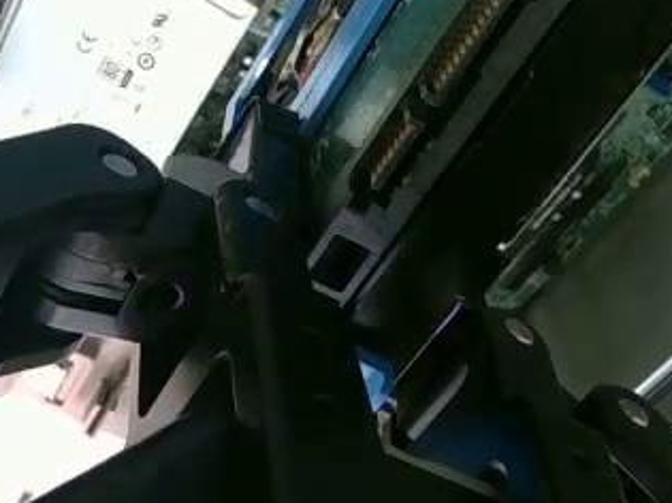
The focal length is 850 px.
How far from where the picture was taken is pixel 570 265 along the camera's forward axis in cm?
52.9

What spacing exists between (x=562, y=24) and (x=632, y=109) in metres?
0.384

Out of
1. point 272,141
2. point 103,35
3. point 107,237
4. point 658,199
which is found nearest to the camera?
point 107,237

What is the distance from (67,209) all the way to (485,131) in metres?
0.063

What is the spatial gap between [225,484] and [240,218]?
0.044 m

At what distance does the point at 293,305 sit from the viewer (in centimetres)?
9.9

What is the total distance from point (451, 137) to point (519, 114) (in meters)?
0.011

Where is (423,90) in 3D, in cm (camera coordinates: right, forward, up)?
(1.3, 12.9, 2.5)

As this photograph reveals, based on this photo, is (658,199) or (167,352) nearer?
(167,352)

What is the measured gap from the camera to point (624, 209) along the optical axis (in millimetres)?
507

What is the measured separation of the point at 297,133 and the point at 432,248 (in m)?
0.042

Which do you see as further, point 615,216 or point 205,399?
point 615,216

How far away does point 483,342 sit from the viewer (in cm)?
12.4

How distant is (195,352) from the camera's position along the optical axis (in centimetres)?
10.3

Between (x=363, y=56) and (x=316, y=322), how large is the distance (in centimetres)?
7.5

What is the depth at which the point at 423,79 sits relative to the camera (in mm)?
130

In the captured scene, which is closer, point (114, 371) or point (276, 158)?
point (276, 158)

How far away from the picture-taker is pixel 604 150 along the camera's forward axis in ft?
1.608

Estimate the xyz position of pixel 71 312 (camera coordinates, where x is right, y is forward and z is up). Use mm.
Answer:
(-35, 110, -8)

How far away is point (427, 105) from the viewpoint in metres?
0.129

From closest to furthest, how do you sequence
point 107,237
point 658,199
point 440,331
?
point 107,237 → point 440,331 → point 658,199

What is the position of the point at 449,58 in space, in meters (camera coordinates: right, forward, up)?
(0.017, 0.127, 0.029)

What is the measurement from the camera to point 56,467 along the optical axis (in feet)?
2.167
